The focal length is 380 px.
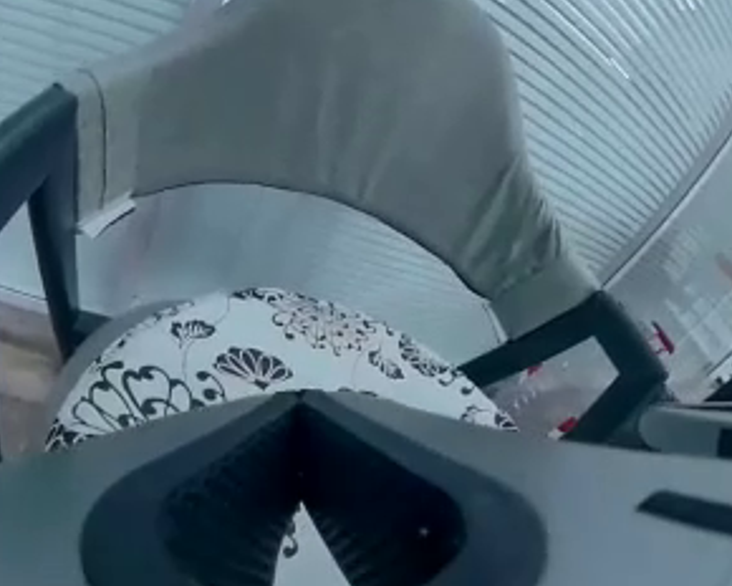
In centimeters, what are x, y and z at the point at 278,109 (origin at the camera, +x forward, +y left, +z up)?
(30.7, 7.5, 16.3)

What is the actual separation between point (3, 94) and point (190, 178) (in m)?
0.36

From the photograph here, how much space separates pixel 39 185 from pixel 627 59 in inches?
31.98

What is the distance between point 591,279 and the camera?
383 mm

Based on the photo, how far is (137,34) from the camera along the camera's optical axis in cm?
32.6

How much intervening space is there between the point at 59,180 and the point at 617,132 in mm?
853

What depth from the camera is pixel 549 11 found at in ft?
1.46

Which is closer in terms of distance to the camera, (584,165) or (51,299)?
(51,299)

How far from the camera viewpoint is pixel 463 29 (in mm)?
334

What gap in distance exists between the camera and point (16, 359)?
0.52 m

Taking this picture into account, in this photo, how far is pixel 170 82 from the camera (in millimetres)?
199

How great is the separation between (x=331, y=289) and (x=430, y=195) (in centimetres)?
35.5

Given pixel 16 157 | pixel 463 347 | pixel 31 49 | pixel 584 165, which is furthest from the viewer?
pixel 463 347

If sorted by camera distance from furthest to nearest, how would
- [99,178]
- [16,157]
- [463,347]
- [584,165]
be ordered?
[463,347], [584,165], [99,178], [16,157]

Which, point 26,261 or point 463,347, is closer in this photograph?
point 26,261

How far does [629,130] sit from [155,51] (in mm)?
824

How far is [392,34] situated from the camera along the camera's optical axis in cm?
30.9

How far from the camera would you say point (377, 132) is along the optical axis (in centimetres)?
37.4

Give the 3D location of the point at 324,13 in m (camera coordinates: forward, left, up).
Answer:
(0.263, 0.027, 0.232)

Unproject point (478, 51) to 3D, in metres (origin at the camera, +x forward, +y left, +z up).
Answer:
(0.350, -0.128, 0.245)

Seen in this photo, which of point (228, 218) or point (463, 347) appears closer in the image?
point (228, 218)

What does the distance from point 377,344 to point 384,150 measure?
0.667 feet

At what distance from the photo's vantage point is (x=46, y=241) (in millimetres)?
177
